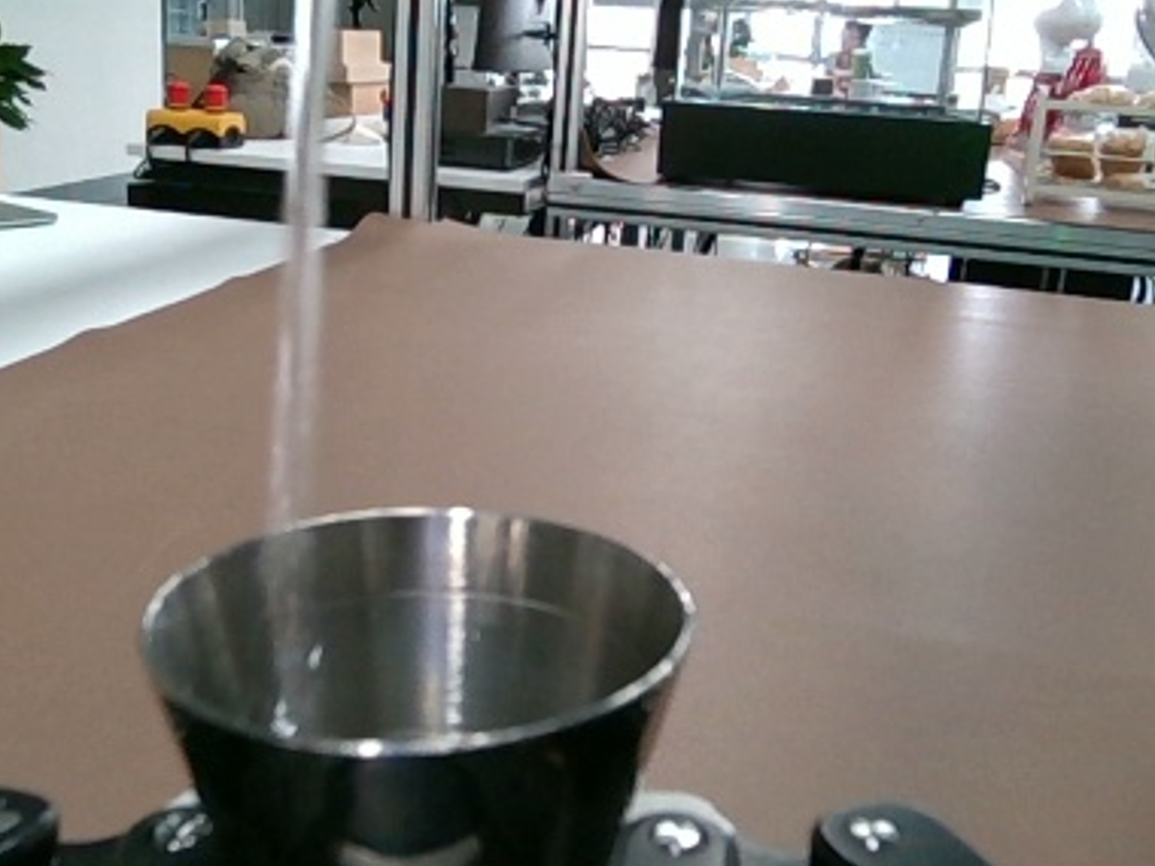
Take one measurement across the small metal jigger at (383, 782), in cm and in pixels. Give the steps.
Actual size: about 4.5 cm
Edge pixels: (196, 782), (633, 782)
Size in pixels = 633 - 196 = 437 px
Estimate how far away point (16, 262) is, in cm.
100.5
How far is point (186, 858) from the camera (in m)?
0.127
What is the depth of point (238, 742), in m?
0.114
